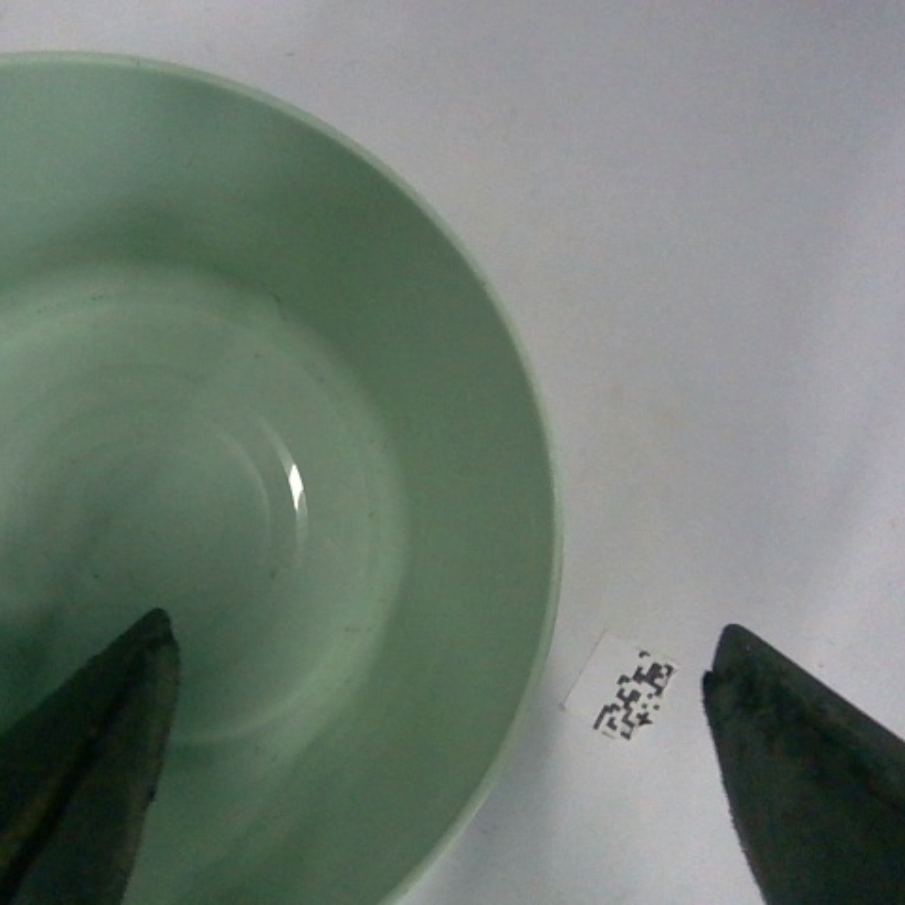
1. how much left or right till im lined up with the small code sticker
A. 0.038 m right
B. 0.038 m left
A
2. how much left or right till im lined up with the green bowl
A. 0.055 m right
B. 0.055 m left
B
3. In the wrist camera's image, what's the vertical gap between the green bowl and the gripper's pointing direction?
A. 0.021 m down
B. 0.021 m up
B
